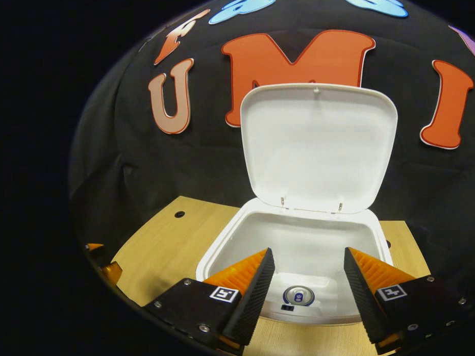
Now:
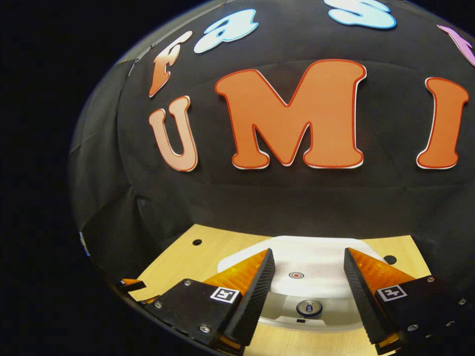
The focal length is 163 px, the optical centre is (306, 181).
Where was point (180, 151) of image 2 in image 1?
[173, 113]
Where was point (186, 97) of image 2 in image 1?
[191, 59]
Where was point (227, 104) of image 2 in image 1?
[231, 62]
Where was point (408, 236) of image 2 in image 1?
[402, 222]
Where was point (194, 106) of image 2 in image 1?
[196, 67]
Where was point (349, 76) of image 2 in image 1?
[358, 45]
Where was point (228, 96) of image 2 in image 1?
[234, 55]
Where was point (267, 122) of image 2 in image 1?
[268, 78]
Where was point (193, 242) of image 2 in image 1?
[175, 214]
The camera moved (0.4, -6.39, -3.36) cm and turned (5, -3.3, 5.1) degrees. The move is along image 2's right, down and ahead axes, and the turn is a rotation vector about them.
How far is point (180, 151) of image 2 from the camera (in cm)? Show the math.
In image 1: (173, 113)
Lens distortion: too large to triangulate
Depth by eye: about 42.5 cm
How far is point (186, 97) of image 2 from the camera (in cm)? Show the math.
In image 1: (191, 59)
Lens distortion: too large to triangulate
Depth by eye: about 30.7 cm
